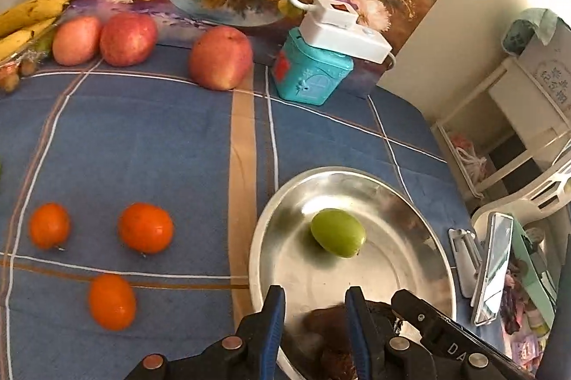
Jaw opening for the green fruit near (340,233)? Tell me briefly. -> The green fruit near (340,233): about 0.049 m.
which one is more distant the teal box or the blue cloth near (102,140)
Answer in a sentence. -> It's the teal box.
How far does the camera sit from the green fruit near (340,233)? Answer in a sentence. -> It's roughly 0.226 m from the lens.
